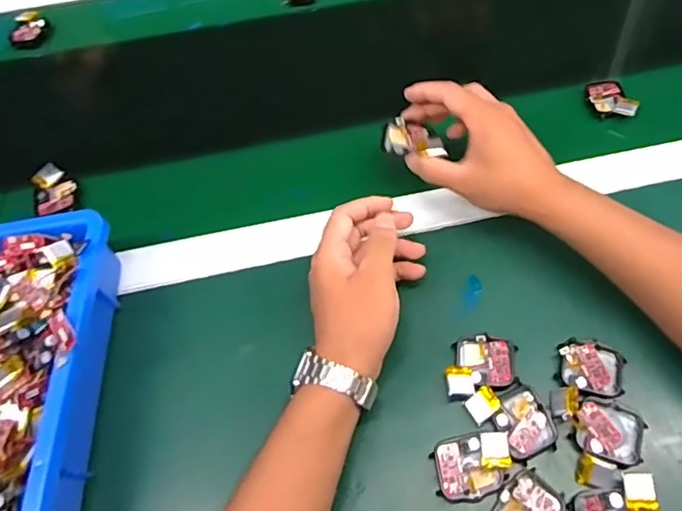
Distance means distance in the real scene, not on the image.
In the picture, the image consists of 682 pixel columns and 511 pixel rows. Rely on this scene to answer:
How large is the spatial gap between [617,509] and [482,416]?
0.099 meters

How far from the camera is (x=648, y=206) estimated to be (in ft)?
1.465

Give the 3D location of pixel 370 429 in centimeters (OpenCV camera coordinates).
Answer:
(2.5, 12.0, 40.2)

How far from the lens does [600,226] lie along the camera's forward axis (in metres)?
0.365

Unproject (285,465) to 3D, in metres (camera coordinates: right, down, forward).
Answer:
(-0.029, 0.122, 0.350)

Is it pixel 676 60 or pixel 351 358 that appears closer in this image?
pixel 351 358

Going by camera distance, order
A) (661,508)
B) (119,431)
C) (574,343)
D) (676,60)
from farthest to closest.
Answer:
(676,60), (119,431), (574,343), (661,508)

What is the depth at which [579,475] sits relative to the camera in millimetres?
361

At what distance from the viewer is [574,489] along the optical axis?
36.0 centimetres

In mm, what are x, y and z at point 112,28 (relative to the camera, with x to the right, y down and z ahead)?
(-274, -281, 687)

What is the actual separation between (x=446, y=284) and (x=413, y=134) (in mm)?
130

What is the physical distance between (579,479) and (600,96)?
34.8cm

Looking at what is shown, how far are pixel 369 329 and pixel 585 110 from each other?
1.071ft

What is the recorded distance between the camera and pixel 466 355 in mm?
408

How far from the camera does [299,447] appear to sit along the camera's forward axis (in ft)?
1.157

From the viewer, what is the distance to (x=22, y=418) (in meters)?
0.397

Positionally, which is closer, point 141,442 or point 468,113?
point 468,113

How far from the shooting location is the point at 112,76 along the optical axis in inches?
46.50

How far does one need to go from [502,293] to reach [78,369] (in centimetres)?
30.9

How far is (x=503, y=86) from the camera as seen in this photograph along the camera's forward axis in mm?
913

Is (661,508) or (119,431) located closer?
(661,508)

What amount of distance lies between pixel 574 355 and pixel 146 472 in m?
0.327

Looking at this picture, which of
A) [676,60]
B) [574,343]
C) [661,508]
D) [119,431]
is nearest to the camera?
[661,508]
